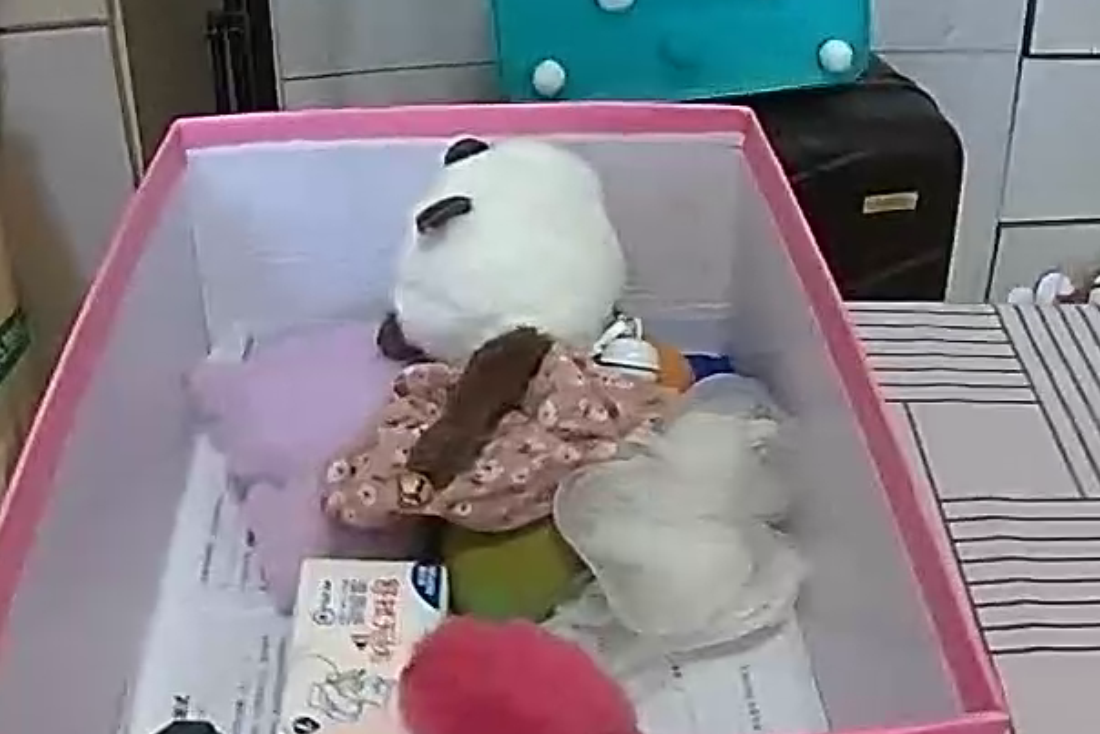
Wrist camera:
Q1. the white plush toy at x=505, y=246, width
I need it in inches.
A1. about 2.7 in

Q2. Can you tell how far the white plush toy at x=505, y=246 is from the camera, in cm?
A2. about 39.7 cm

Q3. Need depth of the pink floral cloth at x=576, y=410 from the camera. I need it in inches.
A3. about 14.7 in

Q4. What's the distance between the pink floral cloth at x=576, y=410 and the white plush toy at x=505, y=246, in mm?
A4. about 59 mm

